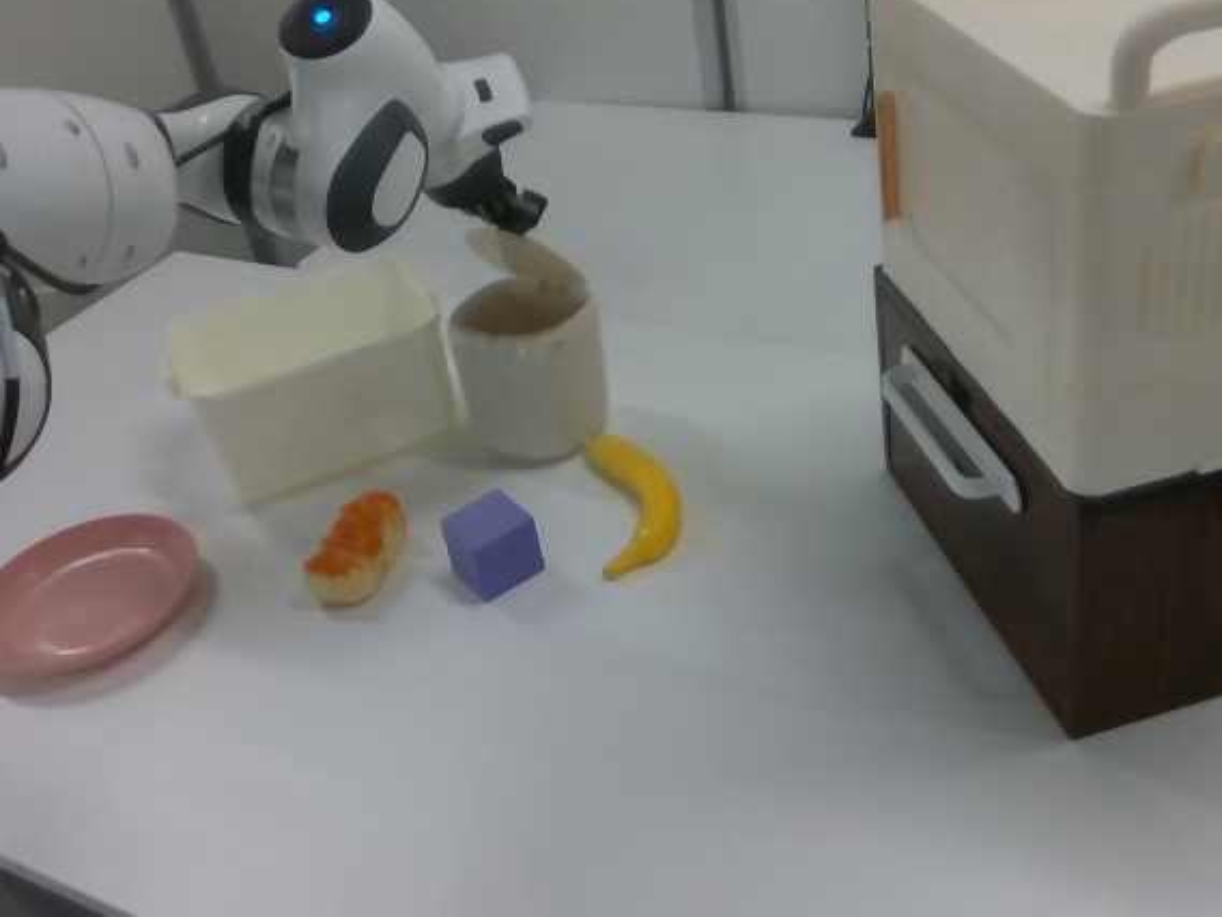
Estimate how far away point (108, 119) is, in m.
0.716
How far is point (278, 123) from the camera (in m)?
0.934
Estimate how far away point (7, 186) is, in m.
0.651
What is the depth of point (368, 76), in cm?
91.1
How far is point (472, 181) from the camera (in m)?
1.080
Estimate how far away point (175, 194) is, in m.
0.747
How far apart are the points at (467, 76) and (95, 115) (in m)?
0.373
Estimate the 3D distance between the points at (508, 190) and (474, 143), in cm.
9.8
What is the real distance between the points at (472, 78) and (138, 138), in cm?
35.7
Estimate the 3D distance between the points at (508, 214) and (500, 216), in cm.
2.0
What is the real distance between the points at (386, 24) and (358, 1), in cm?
2.5
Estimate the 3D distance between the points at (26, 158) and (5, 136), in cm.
1.4
